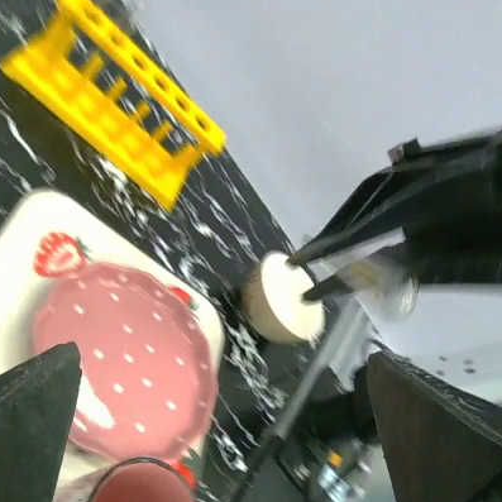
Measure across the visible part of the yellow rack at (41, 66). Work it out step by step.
Actual size ≈ 11.8 cm
Opposite edges: (83, 138), (150, 59)
Size in the image = sqrt((150 - 83)^2 + (138 - 59)^2) = 104 px
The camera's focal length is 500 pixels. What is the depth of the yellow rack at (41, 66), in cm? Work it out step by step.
Depth = focal length * actual size / size in the image = 500 * 11.8 / 104 = 56.7 cm
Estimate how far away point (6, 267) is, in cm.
42.1
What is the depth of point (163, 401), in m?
0.473
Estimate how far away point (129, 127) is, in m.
0.605
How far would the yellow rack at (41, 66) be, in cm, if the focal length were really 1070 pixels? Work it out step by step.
Depth = focal length * actual size / size in the image = 1070 * 11.8 / 104 = 121.4 cm
